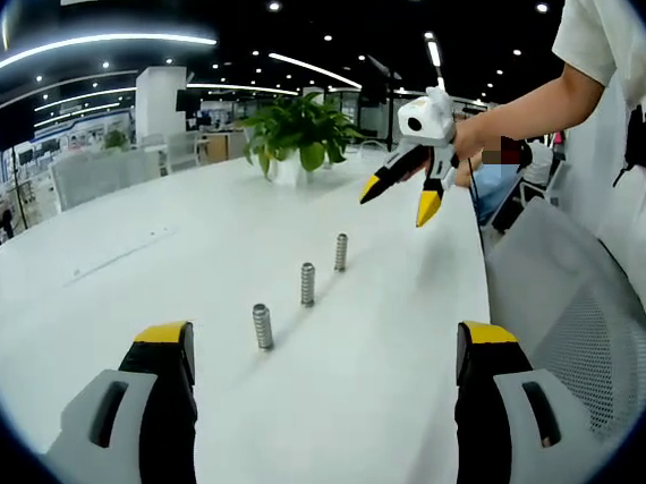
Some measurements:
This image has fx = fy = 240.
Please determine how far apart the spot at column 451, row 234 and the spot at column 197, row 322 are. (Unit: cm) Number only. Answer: 51
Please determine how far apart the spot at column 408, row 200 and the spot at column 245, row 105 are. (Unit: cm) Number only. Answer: 619
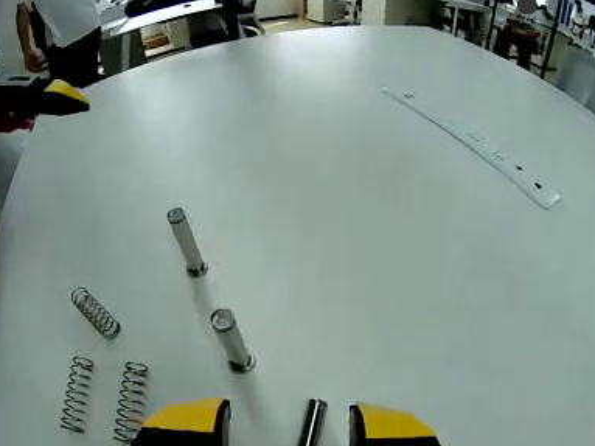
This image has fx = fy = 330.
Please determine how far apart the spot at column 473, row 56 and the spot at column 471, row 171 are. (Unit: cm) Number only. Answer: 61
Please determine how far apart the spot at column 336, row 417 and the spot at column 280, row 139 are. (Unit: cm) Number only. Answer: 29
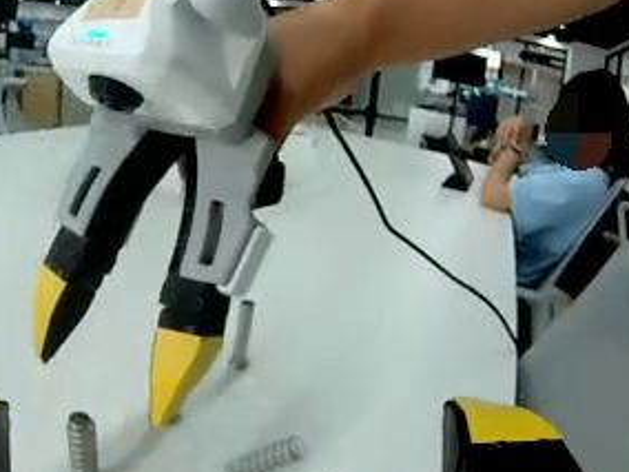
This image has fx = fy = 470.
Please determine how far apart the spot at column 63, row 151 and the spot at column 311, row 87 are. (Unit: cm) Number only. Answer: 90
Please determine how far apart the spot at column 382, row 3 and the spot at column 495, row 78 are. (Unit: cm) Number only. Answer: 615
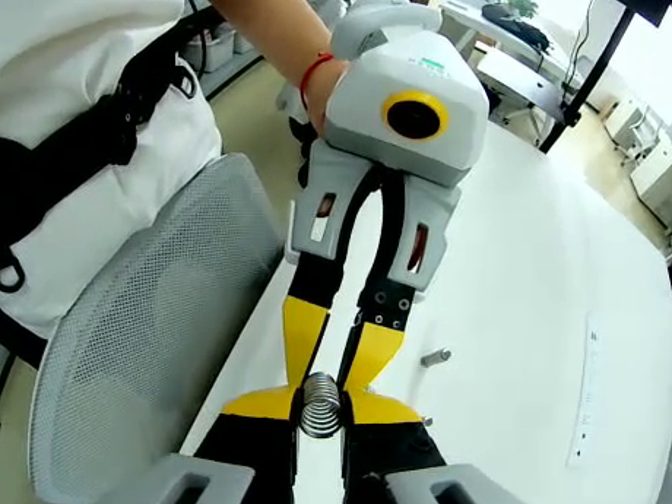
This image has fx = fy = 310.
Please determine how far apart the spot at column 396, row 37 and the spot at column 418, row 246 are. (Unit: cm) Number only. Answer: 10
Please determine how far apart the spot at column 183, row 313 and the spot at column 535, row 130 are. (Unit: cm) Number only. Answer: 283
